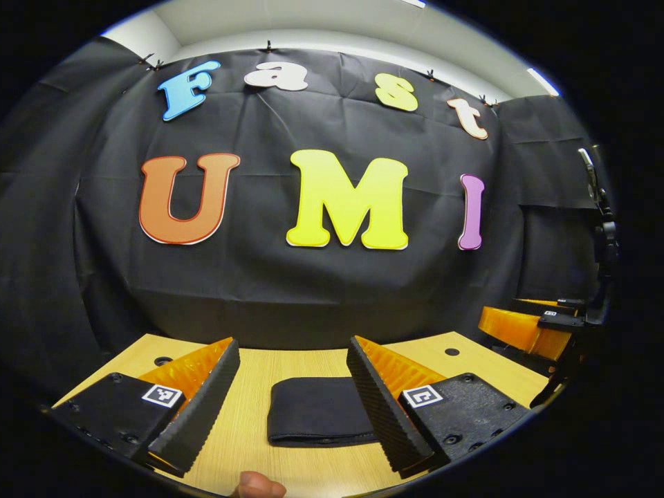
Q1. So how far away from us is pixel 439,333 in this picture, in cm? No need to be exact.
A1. Roughly 70 cm.

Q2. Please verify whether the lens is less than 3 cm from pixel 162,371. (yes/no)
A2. No.

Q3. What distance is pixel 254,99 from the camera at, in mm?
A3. Roughly 513 mm.

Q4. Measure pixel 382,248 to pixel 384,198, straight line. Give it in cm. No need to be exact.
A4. Roughly 16 cm.

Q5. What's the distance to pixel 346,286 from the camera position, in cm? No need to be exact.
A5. Roughly 57 cm.

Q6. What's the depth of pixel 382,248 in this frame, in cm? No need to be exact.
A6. Roughly 59 cm.

